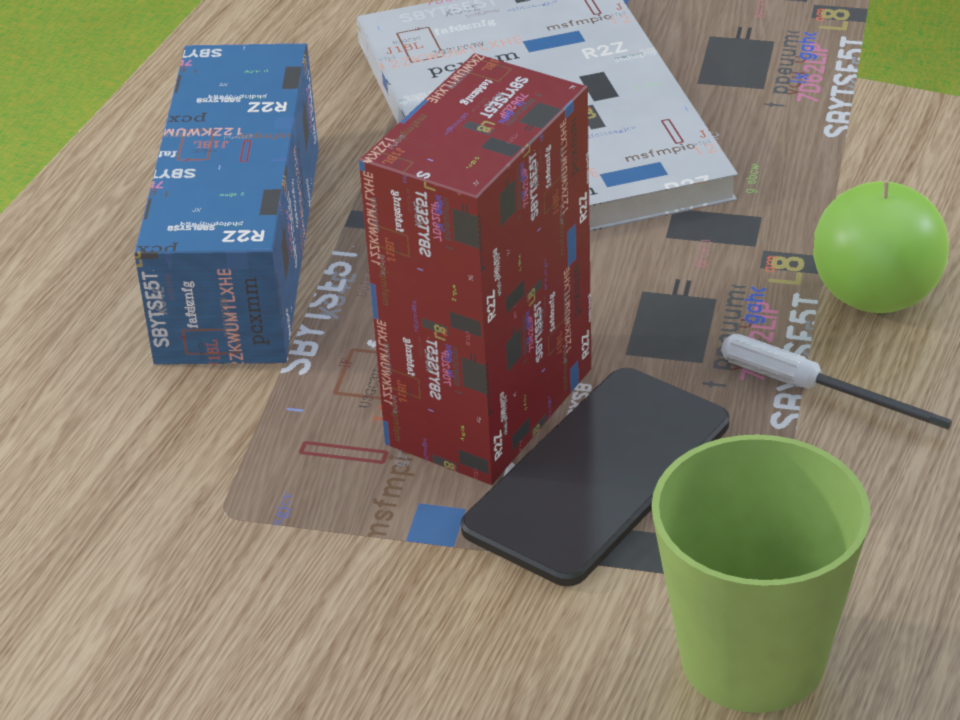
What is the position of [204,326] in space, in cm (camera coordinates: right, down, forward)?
(-14.2, -1.7, 118.5)

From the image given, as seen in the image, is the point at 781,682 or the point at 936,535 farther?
the point at 936,535

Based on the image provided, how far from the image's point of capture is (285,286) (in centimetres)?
119.8

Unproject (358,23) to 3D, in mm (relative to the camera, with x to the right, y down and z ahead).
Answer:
(-75, -208, 1423)

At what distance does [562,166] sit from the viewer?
1.08m

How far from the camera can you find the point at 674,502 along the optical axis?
99.6 cm

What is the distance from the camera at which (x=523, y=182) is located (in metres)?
1.05

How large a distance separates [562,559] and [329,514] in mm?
120

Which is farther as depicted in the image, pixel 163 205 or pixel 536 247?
pixel 163 205

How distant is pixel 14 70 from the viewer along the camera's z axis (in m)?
2.64

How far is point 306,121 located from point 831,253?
1.012ft

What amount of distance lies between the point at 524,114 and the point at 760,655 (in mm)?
270

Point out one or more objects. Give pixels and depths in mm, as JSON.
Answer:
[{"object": "cup", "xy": [758, 535], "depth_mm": 1029}, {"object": "screwdriver", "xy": [810, 375], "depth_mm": 1158}]

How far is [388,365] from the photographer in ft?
3.64

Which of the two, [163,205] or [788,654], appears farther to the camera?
[163,205]

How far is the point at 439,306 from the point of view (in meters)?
1.06

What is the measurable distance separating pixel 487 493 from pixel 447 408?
0.04m

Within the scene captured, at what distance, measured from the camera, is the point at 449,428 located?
1.11 meters
